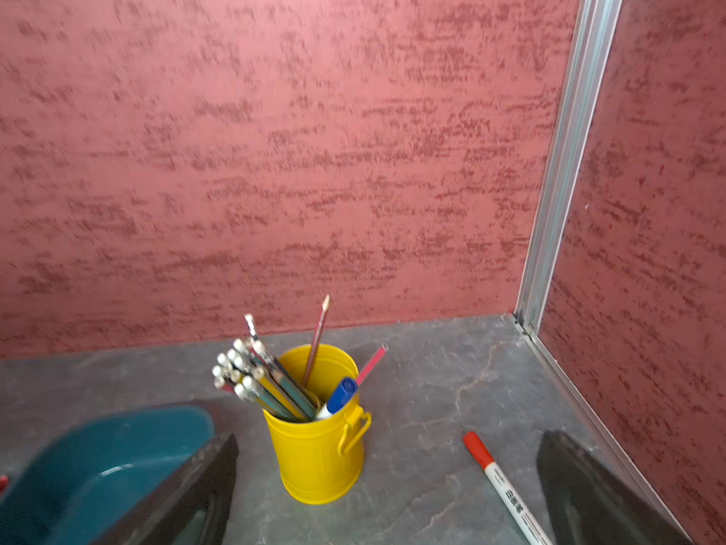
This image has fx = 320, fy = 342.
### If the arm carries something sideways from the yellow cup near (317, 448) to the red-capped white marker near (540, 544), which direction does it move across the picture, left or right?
right

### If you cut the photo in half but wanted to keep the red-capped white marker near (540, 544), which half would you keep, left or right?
right

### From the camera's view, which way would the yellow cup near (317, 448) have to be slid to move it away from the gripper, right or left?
left

